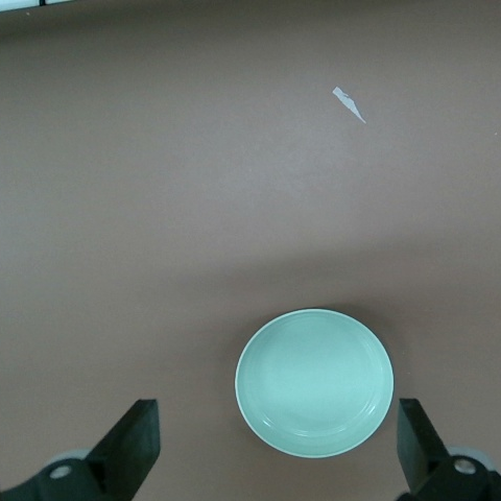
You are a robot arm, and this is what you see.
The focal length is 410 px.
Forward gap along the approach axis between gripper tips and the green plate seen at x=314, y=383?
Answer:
0.35 metres
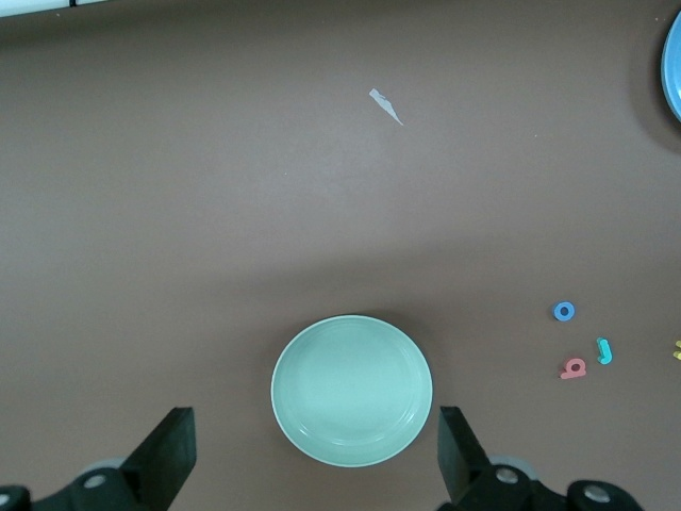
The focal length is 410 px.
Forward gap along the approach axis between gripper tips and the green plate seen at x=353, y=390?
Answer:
0.35 metres
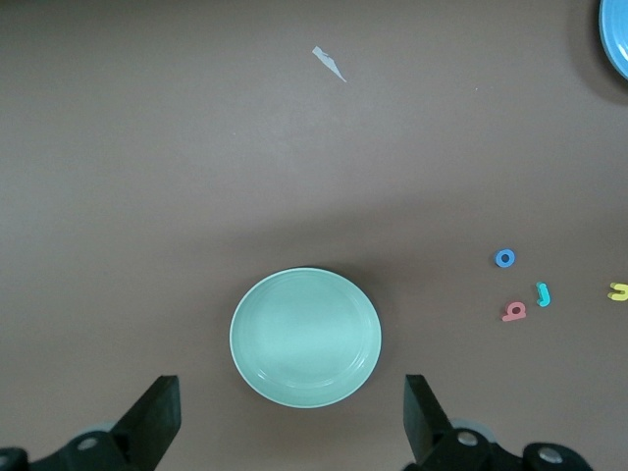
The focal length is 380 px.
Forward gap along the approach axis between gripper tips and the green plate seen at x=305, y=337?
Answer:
0.34 metres
